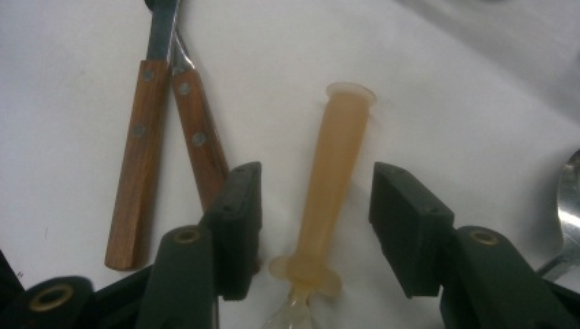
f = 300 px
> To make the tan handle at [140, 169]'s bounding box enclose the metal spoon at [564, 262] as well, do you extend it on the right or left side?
right
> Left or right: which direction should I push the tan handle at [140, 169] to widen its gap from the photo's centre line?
left
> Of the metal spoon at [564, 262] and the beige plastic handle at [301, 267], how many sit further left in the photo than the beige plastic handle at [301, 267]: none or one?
none
